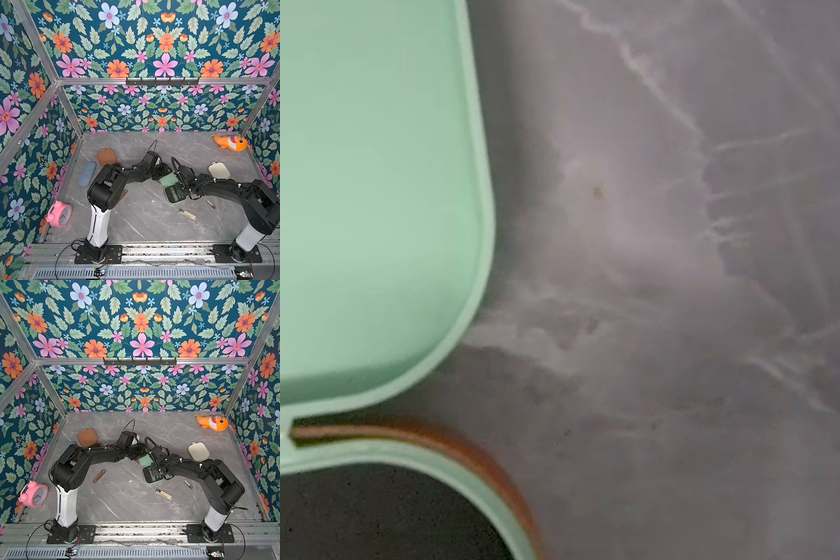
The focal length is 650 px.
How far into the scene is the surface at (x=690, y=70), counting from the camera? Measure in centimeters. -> Around 10.5 cm
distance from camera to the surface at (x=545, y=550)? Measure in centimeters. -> Around 9.8 cm
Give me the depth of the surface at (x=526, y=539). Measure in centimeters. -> Around 8.6 cm
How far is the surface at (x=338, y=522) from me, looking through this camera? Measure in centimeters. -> Around 8.4 cm
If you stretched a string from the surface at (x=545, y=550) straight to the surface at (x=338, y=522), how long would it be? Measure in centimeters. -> Around 3.3 cm
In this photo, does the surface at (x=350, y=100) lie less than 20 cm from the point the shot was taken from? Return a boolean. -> True
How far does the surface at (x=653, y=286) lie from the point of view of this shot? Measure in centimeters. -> Around 10.3 cm
